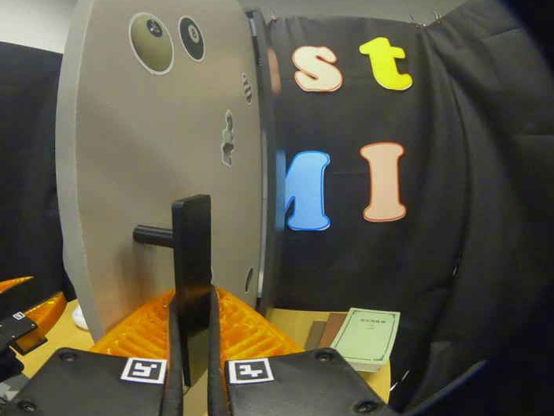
Prompt: Along the viewing direction, how far away is point (322,128)?
Response: about 82.1 cm

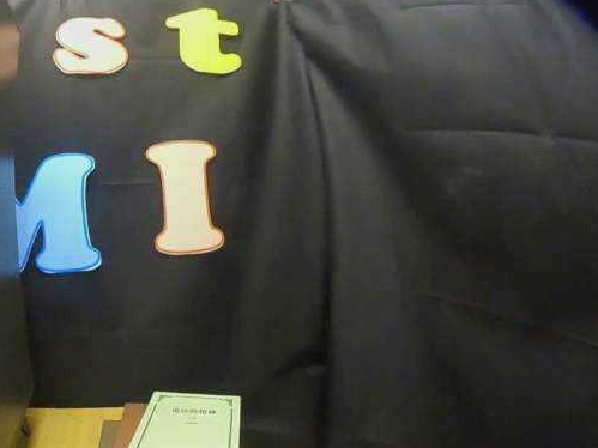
Prompt: Along the viewing direction, how far away is point (248,280)?
Response: about 84.2 cm

